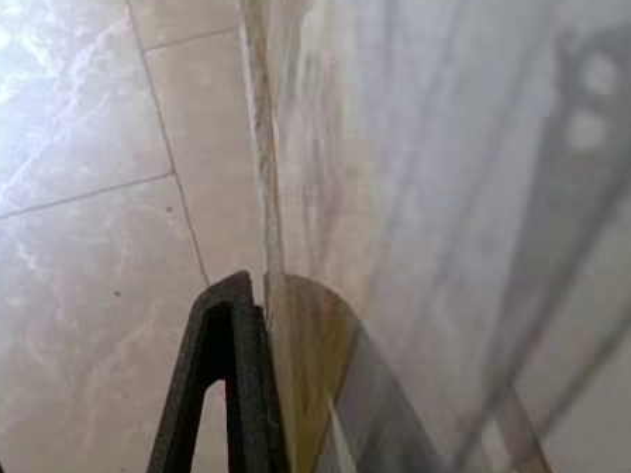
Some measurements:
What depth would a depth sensor at the camera report for pixel (203, 190) in meters? Answer in JSON. -> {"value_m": 1.61}
Depth estimate for pixel (50, 262), please. Give it in meters. Answer in JSON. -> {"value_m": 1.52}
is the camera less than 0.9 meters away from pixel (207, 100)
Answer in JSON. -> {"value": false}
distance from camera to pixel (135, 79) in meters? Answer in JSON. -> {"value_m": 1.75}
What distance is pixel (145, 397) from the camera at in meters? Answer in JSON. -> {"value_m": 1.39}
Pixel (192, 231): less than 0.8 meters from camera? Answer in JSON. -> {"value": false}
